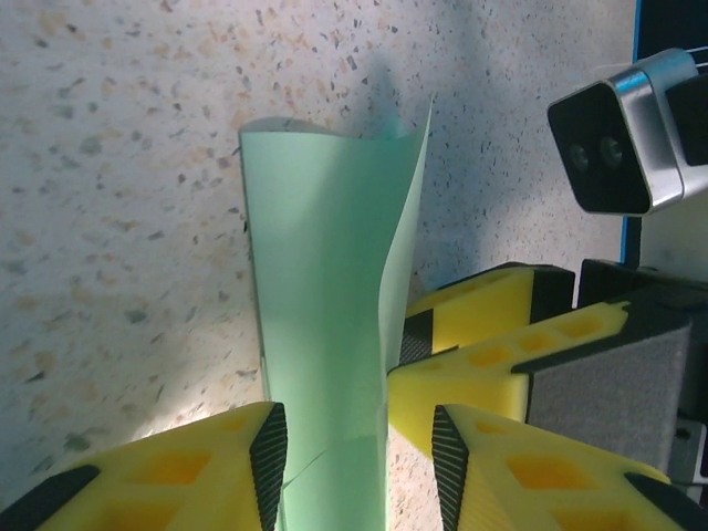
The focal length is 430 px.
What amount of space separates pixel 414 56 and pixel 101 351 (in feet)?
0.47

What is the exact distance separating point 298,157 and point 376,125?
39mm

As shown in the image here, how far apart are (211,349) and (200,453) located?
41 mm

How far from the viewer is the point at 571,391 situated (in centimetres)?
9.3

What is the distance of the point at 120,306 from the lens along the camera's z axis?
0.09m

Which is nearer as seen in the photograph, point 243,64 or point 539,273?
point 243,64

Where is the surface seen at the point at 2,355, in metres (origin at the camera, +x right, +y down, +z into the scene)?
(-0.062, 0.016, 0.075)

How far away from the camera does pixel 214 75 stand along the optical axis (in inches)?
3.96

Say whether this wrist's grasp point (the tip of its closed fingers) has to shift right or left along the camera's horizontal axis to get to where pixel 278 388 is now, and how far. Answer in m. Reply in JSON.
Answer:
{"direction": "left", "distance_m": 0.023}

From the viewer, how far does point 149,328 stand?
0.308ft

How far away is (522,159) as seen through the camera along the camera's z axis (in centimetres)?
25.2

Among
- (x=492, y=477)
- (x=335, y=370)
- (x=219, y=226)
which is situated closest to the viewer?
(x=492, y=477)

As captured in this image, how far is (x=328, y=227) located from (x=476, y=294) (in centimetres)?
6.2

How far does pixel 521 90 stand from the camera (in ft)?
0.80

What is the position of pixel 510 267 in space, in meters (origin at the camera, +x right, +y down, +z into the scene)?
(0.064, 0.001, 0.174)

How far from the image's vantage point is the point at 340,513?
0.484 ft

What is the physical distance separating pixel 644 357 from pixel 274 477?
8.1cm

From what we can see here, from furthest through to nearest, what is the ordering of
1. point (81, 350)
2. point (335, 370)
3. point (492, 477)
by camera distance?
point (335, 370)
point (81, 350)
point (492, 477)

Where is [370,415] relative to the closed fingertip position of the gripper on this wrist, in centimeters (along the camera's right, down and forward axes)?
(0.4, 1.9, 5.8)

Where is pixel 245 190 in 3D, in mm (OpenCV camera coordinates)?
(-28, -19, 110)

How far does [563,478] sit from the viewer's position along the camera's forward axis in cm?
6.4

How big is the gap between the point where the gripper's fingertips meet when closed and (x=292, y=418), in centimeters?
4.2

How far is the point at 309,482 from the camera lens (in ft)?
0.45

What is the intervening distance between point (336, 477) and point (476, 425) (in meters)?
0.09

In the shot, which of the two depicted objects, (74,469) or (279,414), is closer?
(74,469)

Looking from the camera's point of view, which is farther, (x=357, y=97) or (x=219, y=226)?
(x=357, y=97)

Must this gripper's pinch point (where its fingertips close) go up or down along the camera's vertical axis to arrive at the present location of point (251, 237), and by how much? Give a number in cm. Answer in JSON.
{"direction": "up", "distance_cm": 4.1}
